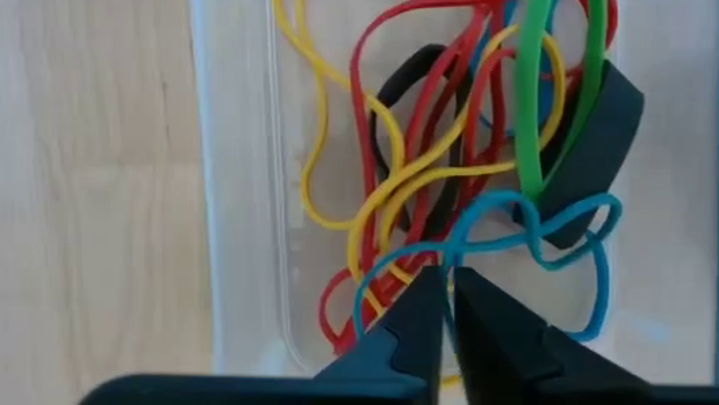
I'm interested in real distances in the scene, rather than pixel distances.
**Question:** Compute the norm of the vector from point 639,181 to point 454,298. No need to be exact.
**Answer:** Looks like 10 cm.

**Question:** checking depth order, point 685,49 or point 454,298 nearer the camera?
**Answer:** Point 454,298 is closest.

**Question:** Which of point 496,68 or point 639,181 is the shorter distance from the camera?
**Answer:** It looks like point 496,68 is nearer.

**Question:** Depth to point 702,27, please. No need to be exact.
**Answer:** I'd estimate 15 cm.

